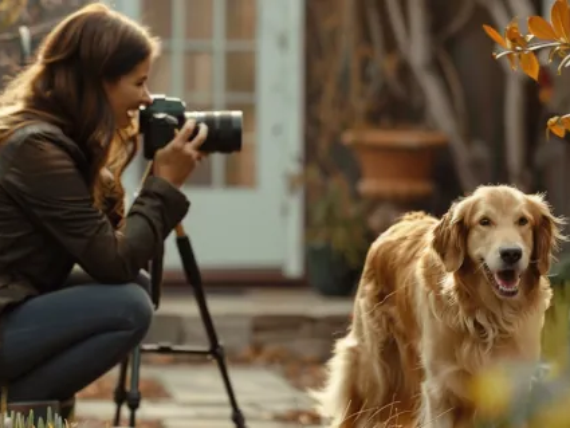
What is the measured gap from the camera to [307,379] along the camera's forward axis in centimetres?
684

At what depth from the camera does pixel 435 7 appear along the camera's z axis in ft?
29.9

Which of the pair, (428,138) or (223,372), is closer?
(223,372)

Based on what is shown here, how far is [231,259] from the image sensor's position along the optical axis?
352 inches

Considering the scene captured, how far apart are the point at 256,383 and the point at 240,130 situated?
8.19ft

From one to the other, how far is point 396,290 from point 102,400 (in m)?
2.04

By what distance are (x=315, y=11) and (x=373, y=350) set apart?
4.89 metres

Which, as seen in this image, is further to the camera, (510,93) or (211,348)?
(510,93)

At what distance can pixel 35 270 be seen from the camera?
161 inches

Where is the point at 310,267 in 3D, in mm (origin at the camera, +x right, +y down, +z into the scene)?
(132, 279, 8726)

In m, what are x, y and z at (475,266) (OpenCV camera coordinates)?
(0.44, 0.12, 3.89)

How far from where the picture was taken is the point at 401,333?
4.27 m

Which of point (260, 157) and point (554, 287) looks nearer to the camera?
point (554, 287)

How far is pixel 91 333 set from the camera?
406 cm

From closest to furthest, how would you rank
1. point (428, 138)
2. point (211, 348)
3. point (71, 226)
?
point (71, 226) → point (211, 348) → point (428, 138)

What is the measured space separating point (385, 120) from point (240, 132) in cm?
488

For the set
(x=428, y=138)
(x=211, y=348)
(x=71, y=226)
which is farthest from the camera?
(x=428, y=138)

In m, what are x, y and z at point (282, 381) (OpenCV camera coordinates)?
(-0.01, 0.67, 6.70)

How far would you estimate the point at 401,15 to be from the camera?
904cm

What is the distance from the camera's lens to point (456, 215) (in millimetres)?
3847

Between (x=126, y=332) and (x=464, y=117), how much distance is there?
5.25 meters

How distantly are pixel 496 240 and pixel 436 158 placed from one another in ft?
17.6

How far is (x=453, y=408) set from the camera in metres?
3.94
